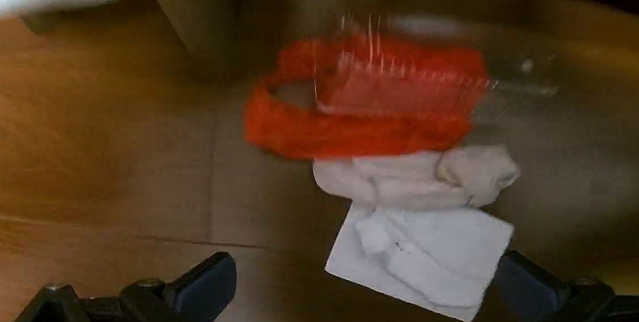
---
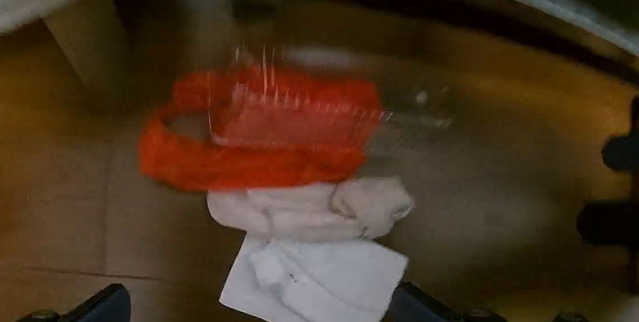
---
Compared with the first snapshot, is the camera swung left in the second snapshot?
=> No.
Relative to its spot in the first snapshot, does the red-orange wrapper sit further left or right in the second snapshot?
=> Left.
